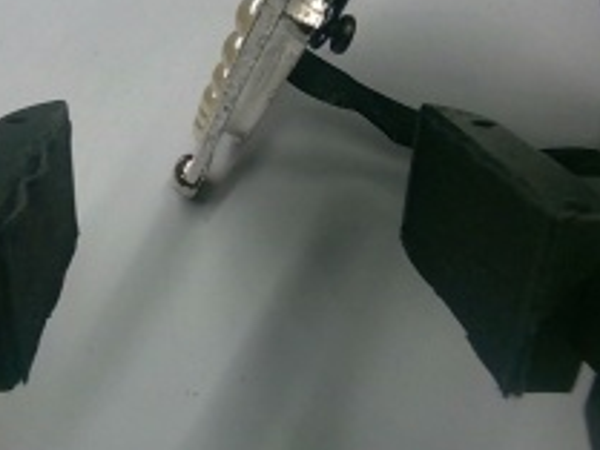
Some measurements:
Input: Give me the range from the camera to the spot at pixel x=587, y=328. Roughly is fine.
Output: ~3 in
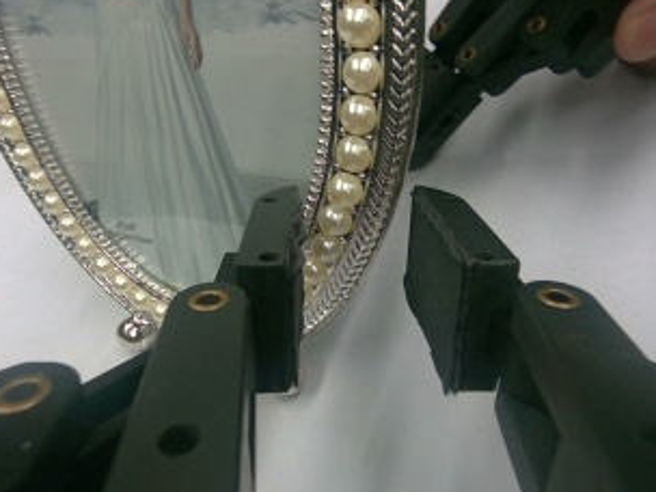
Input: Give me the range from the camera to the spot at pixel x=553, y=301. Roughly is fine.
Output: ~3 in
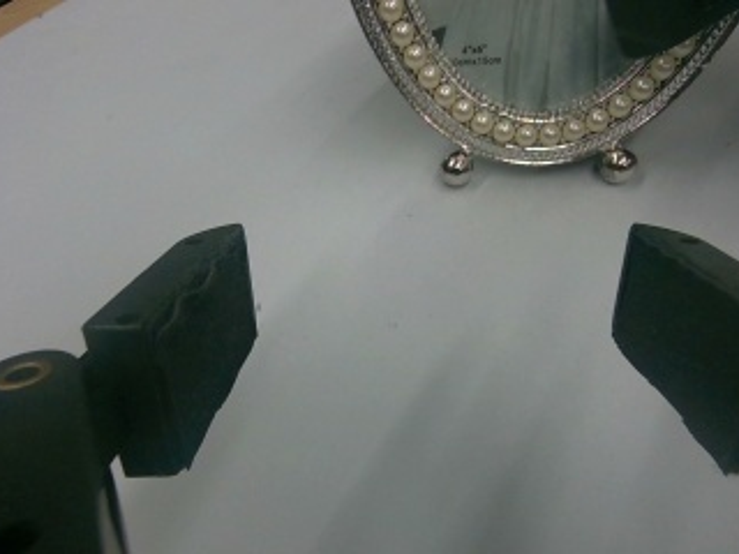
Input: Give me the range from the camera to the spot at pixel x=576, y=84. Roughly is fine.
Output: ~6 in
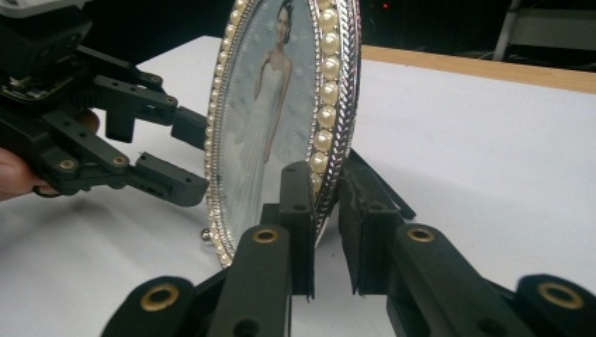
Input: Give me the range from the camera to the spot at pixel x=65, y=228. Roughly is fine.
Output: ~9 in
